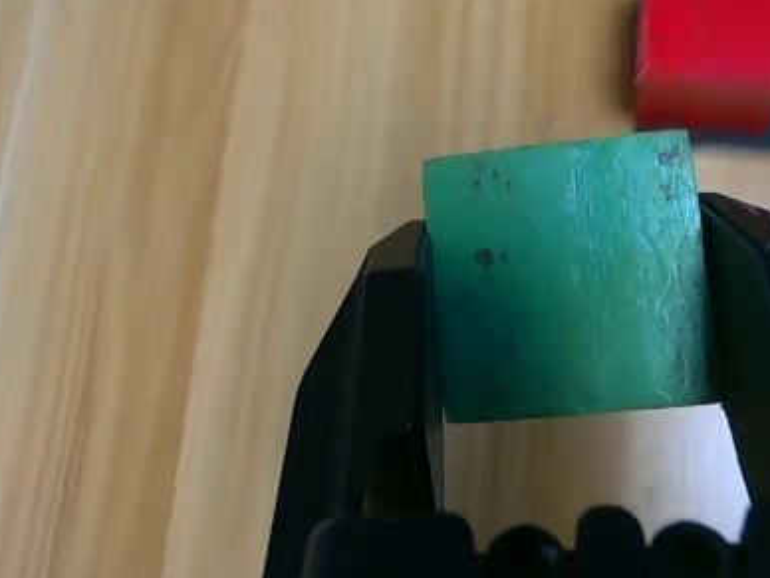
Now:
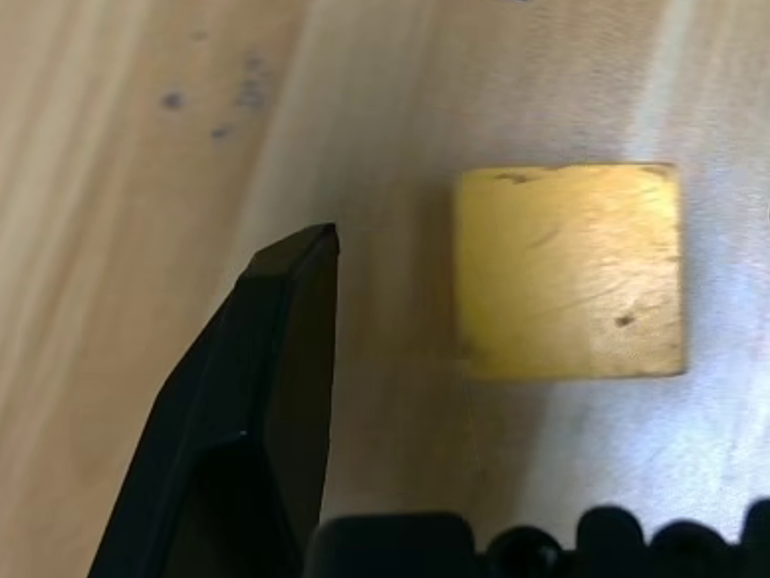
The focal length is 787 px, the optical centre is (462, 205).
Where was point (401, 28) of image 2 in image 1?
hidden
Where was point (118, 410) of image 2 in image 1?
hidden
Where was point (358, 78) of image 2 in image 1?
hidden
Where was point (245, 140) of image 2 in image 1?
hidden
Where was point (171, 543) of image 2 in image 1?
on the gripper
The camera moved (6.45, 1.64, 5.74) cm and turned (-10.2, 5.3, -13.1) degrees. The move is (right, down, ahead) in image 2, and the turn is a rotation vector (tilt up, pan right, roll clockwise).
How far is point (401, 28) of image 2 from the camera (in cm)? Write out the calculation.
Same point in image 1: hidden, so can't triangulate
Depth: about 18.9 cm
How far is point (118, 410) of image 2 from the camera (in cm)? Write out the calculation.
Same point in image 1: hidden, so can't triangulate
Depth: about 18.5 cm
